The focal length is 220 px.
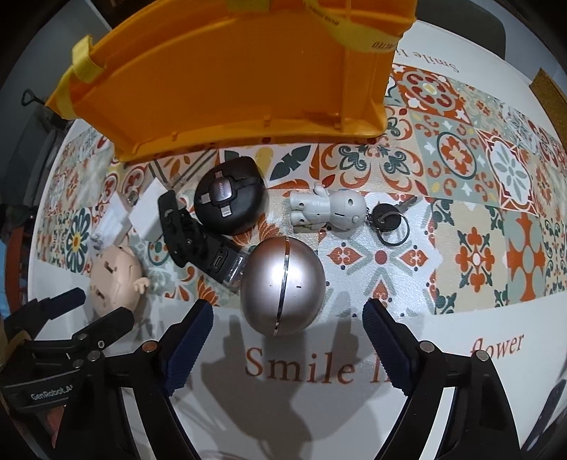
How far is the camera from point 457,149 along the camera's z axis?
0.150 metres

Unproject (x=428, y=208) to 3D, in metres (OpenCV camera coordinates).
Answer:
(0.113, -0.028, 0.146)

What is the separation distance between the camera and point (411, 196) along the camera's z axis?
0.149 m

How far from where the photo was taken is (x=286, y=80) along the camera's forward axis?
4.58 inches

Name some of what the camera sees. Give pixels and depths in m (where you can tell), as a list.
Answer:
- silver egg [284, 287]: 0.122 m
- black round gadget [229, 196]: 0.140 m
- table [434, 421]
- key [390, 216]: 0.142 m
- cork block [549, 88]

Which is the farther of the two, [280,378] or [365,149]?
[365,149]

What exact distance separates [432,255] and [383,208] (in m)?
0.053

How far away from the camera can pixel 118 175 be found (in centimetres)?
20.4

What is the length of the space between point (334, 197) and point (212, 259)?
0.291 feet

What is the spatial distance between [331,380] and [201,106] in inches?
9.17

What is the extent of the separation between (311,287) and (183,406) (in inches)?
6.54

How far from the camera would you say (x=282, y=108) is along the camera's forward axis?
0.148m

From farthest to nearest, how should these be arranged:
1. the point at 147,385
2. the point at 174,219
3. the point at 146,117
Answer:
the point at 146,117 → the point at 174,219 → the point at 147,385

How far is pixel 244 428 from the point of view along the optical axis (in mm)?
132

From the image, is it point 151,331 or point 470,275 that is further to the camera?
point 151,331

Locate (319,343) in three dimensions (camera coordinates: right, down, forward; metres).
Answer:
(0.022, 0.069, 0.140)

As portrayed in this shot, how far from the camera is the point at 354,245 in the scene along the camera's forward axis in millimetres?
149

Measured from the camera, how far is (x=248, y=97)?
135 millimetres
